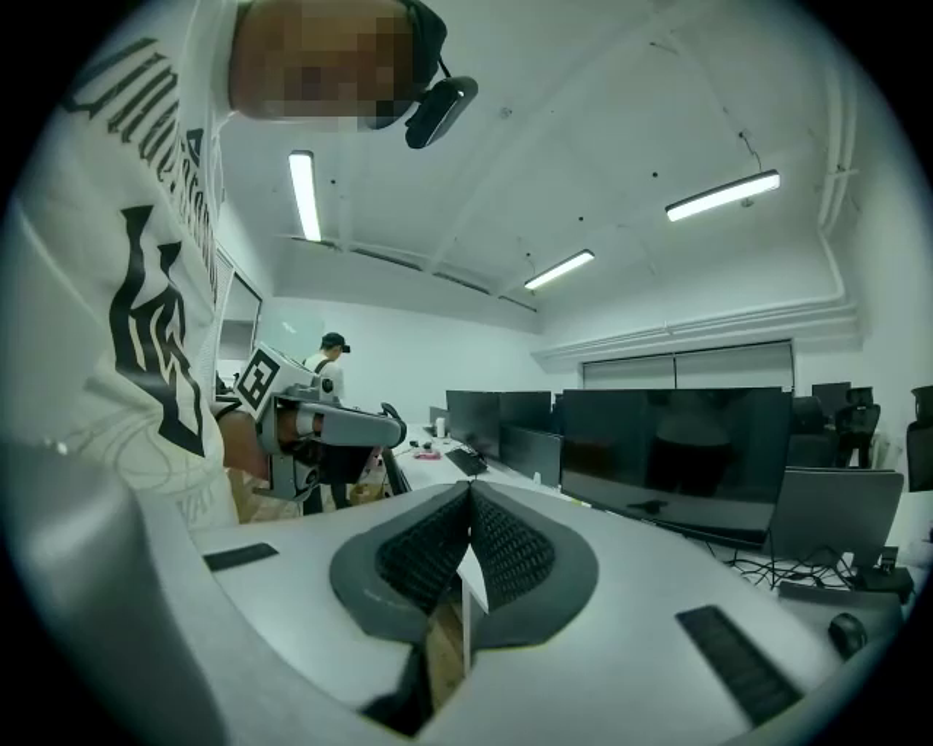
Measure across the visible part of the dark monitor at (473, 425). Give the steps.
Real span ≈ 35.7 cm
Opposite edges: (473, 392), (473, 448)
Span in pixels = 448 - 392 = 56 px
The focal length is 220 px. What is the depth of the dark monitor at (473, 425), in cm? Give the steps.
Distance from the camera = focal length * real span / span in pixels = 220 * 35.7 / 56 = 140.3 cm
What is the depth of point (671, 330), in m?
2.325
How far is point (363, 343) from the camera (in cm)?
314.4
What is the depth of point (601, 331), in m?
3.591
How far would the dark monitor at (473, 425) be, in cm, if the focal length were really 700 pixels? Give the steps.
Distance from the camera = focal length * real span / span in pixels = 700 * 35.7 / 56 = 446.3 cm
